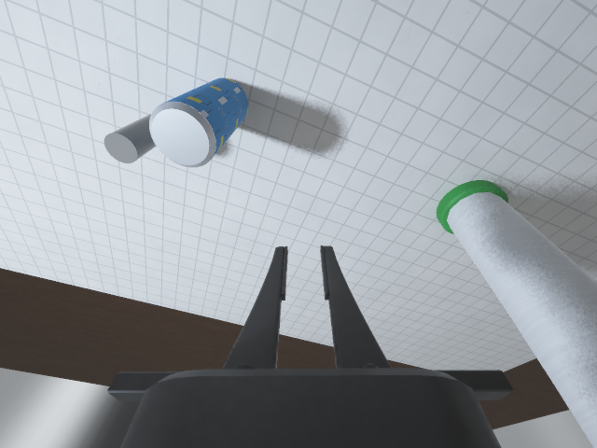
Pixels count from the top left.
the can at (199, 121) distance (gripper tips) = 13.2 centimeters
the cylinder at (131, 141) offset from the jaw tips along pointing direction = 14.9 centimeters
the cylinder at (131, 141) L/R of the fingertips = Left
